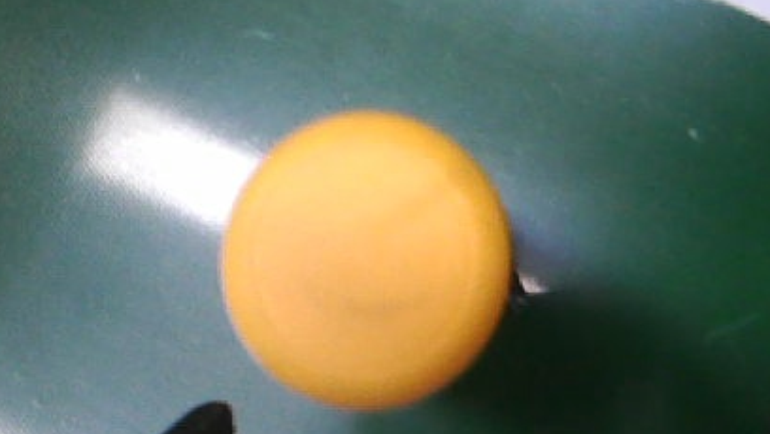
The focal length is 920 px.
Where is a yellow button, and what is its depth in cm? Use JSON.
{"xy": [367, 257], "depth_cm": 10.5}
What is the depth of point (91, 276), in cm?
19.1
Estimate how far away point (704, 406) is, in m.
0.189
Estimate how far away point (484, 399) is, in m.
0.190
